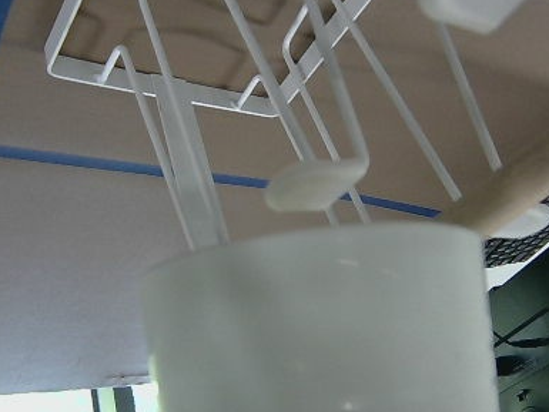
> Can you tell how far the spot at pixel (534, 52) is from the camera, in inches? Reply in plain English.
It's roughly 16.3 inches from the lens.
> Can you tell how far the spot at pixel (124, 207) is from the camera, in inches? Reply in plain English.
It's roughly 17.6 inches from the lens.
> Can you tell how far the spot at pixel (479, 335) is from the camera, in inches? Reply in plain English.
It's roughly 4.9 inches from the lens.
